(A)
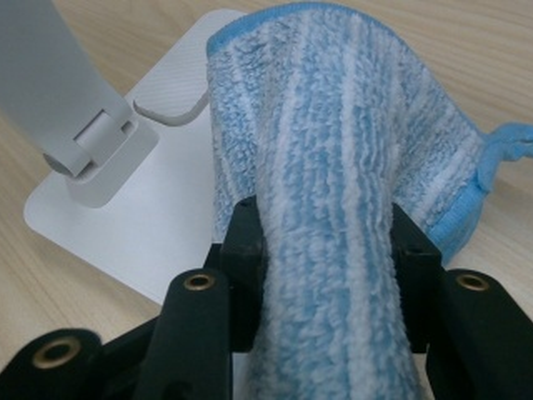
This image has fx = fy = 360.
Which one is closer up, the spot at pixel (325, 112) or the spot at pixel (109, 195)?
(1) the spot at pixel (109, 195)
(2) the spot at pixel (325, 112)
(2) the spot at pixel (325, 112)
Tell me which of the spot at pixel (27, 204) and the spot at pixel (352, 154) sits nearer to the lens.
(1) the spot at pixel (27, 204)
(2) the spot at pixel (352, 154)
(2) the spot at pixel (352, 154)
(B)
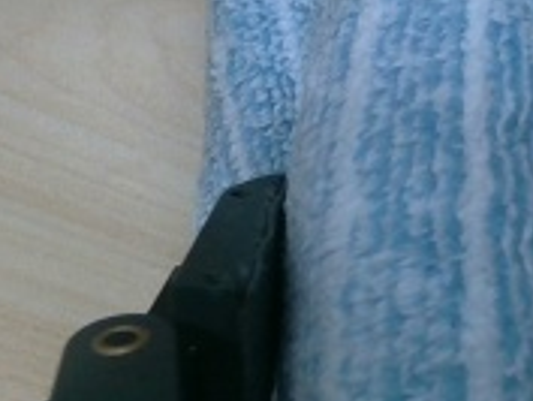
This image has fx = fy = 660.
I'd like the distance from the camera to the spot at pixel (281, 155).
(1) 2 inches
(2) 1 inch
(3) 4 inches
(3) 4 inches
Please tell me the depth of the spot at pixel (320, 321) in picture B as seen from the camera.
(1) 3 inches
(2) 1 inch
(1) 3 inches
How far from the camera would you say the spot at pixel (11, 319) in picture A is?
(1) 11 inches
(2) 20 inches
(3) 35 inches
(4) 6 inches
(4) 6 inches
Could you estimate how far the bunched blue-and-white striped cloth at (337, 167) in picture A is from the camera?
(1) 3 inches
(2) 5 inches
(1) 3 inches
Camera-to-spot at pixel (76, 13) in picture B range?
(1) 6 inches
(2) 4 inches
(1) 6 inches
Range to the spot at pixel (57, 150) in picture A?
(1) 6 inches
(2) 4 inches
(1) 6 inches
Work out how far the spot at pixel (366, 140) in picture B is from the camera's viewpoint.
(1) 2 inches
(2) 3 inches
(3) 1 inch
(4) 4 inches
(2) 3 inches
